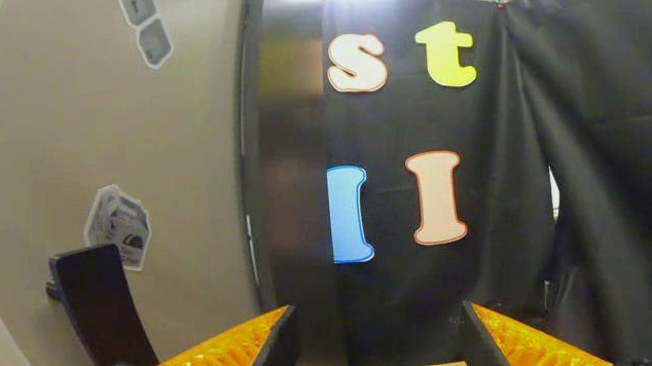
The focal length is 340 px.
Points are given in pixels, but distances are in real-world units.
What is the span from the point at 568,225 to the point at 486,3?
93.8 cm

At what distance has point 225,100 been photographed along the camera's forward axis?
270 millimetres

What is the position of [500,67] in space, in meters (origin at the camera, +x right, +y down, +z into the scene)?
(0.569, -0.441, 0.921)

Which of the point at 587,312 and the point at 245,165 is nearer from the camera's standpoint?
the point at 245,165

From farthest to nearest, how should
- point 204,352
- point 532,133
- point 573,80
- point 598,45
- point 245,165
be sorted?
point 532,133 → point 573,80 → point 598,45 → point 245,165 → point 204,352

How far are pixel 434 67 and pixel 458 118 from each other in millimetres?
202

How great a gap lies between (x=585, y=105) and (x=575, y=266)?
0.479 m

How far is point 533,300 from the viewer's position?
2.466ft

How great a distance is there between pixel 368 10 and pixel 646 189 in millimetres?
977

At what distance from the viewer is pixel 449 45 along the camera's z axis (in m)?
0.938

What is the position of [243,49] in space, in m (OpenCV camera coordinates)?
(-0.084, -0.143, 0.287)

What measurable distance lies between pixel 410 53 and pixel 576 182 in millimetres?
652

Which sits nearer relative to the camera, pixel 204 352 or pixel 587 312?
pixel 204 352

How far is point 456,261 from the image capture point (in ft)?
2.904

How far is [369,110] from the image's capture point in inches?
35.21

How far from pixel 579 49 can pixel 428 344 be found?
41.53 inches

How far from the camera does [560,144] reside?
0.697 metres

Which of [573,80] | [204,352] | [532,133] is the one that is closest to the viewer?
[204,352]

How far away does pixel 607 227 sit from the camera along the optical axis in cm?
53.1

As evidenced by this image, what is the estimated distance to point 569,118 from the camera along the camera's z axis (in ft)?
2.175

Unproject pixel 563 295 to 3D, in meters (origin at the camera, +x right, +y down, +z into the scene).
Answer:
(0.625, 0.360, 0.673)

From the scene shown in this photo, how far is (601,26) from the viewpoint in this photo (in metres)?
0.489

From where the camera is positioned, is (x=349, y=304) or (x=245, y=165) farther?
(x=349, y=304)
